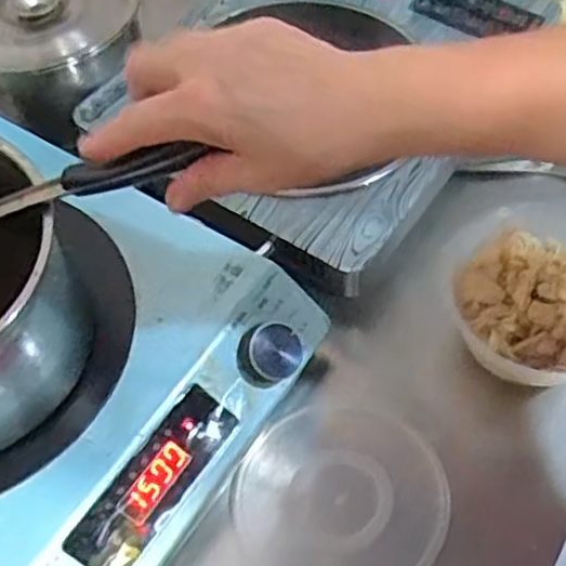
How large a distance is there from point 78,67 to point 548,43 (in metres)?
0.480

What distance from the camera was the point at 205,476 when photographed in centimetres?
47.9

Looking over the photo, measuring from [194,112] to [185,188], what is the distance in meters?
0.052

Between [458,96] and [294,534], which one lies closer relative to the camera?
[458,96]

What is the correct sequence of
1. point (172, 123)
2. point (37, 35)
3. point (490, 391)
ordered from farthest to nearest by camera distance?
1. point (37, 35)
2. point (490, 391)
3. point (172, 123)

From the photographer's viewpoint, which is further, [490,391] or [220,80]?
[490,391]

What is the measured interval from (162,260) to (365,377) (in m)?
0.177

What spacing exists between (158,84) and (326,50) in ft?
0.266

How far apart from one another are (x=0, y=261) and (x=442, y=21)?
446 millimetres

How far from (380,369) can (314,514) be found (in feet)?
0.443

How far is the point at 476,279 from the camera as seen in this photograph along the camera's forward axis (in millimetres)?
526

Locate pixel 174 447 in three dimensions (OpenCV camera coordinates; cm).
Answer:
(-6.8, 10.6, 47.2)

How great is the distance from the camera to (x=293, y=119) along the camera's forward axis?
1.060 feet

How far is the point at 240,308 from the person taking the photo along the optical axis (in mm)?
513

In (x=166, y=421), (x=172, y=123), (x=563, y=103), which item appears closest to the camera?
(x=563, y=103)

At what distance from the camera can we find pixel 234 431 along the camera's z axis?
0.491 metres

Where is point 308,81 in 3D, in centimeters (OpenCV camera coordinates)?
(1.2, -8.7, 32.8)

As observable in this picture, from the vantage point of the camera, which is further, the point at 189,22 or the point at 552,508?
the point at 189,22

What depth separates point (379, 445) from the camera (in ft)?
1.699

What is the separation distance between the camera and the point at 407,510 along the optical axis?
1.596ft

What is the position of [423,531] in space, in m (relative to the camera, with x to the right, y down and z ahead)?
(0.094, 0.167, 0.478)

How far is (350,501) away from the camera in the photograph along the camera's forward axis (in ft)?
1.620

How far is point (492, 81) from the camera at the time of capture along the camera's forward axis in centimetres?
30.2
